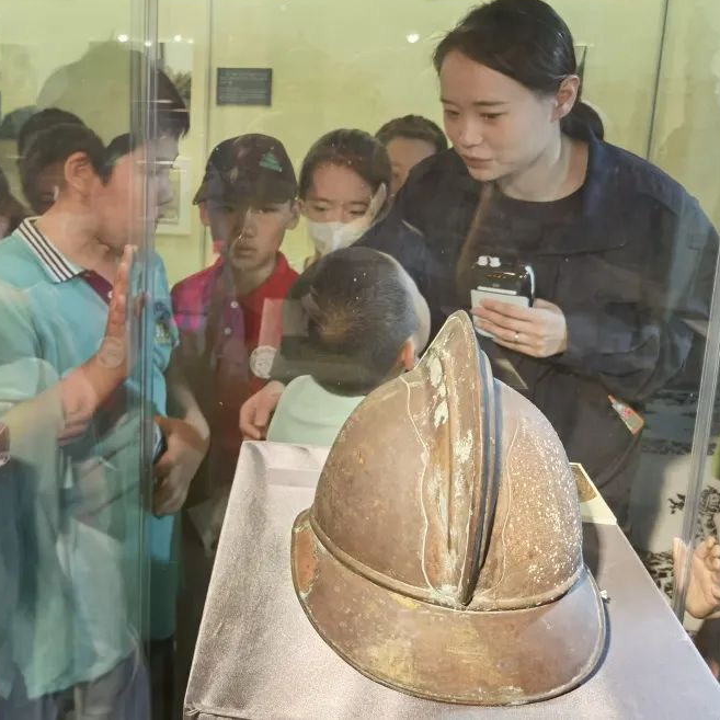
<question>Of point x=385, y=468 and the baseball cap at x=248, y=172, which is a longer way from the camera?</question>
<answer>Depth comparison of point x=385, y=468 and the baseball cap at x=248, y=172: the farther is the baseball cap at x=248, y=172.</answer>
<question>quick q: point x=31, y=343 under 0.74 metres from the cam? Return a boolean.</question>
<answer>False</answer>
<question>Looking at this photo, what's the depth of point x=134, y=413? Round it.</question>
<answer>The camera is separated from point x=134, y=413 by 2.0 metres.</answer>
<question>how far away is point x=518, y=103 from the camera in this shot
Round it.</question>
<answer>The range from the camera to point x=518, y=103 is 1.9 metres.</answer>
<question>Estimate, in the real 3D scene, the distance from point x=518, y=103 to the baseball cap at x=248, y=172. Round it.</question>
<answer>distance from point x=518, y=103 to the baseball cap at x=248, y=172 is roughly 0.5 metres</answer>
